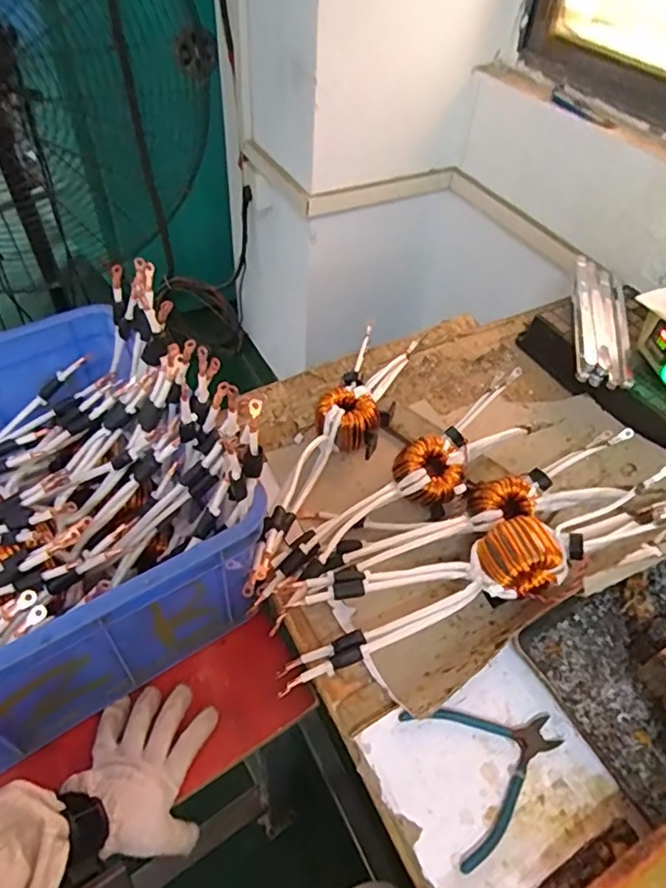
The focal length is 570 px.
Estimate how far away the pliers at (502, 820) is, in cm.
51.7
